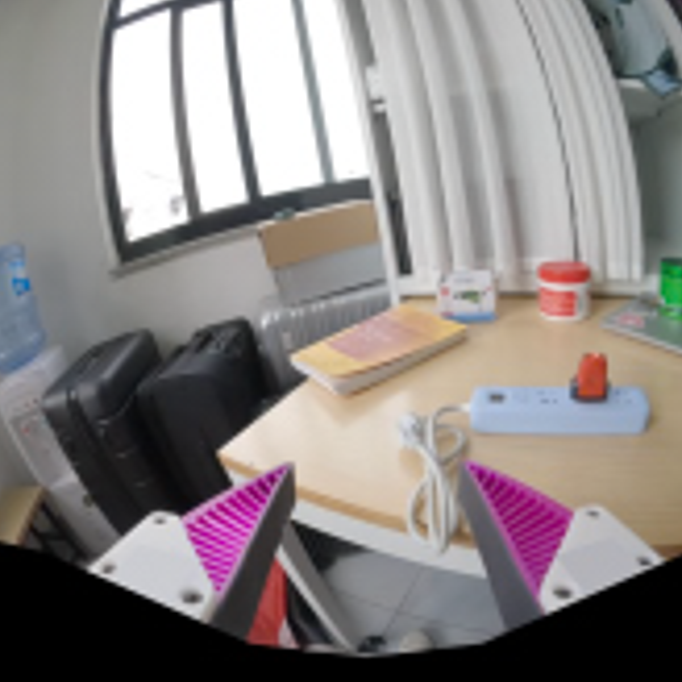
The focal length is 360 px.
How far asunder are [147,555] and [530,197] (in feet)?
2.409

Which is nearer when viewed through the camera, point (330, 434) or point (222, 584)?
point (222, 584)

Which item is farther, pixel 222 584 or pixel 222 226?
pixel 222 226

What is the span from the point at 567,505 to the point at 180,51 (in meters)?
1.754

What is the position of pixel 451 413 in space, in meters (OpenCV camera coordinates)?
(0.119, 0.080, 0.381)

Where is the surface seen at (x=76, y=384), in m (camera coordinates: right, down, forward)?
(-0.663, 0.115, 0.720)

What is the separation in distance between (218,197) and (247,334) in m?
0.567

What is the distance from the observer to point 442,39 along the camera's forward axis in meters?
0.516

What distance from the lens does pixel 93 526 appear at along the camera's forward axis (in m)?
0.802

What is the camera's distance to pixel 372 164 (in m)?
0.722

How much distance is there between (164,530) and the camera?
0.088 metres

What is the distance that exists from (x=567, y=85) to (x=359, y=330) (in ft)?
1.957

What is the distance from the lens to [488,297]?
586 mm

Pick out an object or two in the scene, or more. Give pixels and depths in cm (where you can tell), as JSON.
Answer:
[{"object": "white cable", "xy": [434, 467]}, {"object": "pinkish book", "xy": [380, 343], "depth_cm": 55.5}, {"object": "red switch", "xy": [596, 376], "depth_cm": 26.2}, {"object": "red cup", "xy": [563, 284], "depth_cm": 50.1}, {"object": "white power strip", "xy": [555, 401], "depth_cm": 30.1}, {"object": "green cup", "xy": [679, 284]}]

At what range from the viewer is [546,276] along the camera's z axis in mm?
522

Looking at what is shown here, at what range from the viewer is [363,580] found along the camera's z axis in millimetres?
875

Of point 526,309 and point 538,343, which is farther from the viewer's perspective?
point 526,309

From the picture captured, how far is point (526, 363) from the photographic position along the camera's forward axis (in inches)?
17.26
